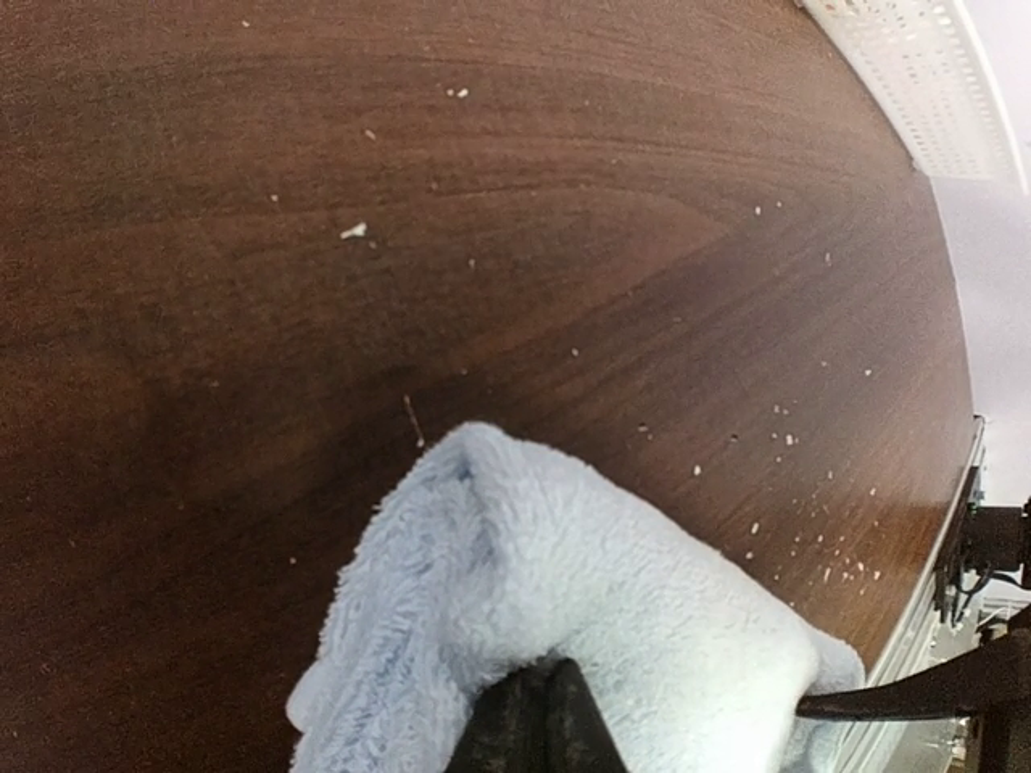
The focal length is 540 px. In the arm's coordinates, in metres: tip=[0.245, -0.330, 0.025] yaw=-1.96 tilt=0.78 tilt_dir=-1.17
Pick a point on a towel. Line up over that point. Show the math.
Towel: pixel (506, 559)
Going straight down, the gripper lands at: (474, 647)
Offset right in the picture: about -0.012 m, ignoring height (the point only appears right of the landing spot because of the viewpoint)
Offset up in the picture: about 0.027 m
Picture right, in the arm's axes = (cos(yaw), sin(yaw)) = (cos(-1.96), sin(-1.96)) = (-0.379, -0.925)
Picture up, in the arm's axes = (-sin(yaw), cos(yaw)) = (0.925, -0.379)
Move = offset right * picture right + offset up * picture up = -0.012 * (-0.379, -0.925) + 0.027 * (0.925, -0.379) = (0.030, 0.001) m
Goal = tip + move = (0.245, -0.330) + (0.030, 0.001) = (0.275, -0.329) m
Distance to move = sqrt(0.030^2 + 0.001^2) = 0.030 m
Already lined up (within 0.02 m)? 0.030 >= 0.02, so no
